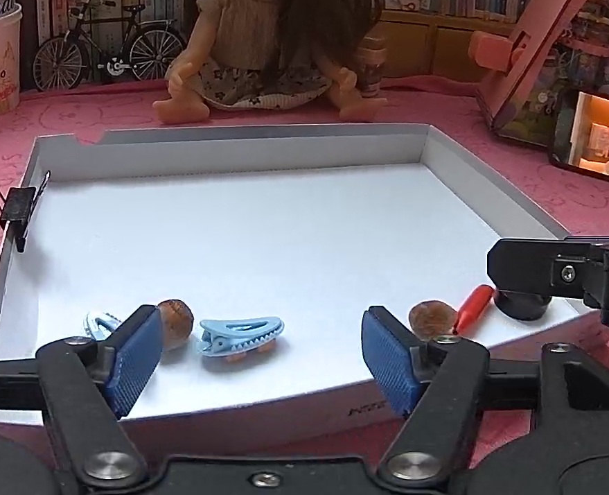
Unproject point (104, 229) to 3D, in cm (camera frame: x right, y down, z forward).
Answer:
(-11.5, -0.9, 28.2)

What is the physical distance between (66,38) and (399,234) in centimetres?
39.4

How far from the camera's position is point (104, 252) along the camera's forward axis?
26.5cm

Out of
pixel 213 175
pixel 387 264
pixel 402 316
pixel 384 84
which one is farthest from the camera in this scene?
pixel 384 84

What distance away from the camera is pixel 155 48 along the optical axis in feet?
1.648

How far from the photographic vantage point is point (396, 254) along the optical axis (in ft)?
0.986

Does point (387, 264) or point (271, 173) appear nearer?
point (387, 264)

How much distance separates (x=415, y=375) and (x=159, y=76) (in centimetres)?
48.8

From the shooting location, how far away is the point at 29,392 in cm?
8.8

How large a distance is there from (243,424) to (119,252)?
14.1cm

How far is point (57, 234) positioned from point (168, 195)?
8.0 cm

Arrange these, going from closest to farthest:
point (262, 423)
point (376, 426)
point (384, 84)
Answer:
point (262, 423), point (376, 426), point (384, 84)

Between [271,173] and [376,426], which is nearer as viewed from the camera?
[376,426]

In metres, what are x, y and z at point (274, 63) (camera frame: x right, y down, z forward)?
(-0.027, -0.171, 0.462)

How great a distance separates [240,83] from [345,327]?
11.92 inches

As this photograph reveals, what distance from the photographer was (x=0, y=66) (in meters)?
0.394

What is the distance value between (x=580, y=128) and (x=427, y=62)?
0.235 metres

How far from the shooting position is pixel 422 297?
0.272 meters

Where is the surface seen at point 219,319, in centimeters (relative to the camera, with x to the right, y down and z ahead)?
(-3.9, 3.4, 23.9)

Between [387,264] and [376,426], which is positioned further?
[387,264]

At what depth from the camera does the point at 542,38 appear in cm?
43.2

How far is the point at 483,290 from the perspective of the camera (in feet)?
0.876

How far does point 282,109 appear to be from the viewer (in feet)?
1.571
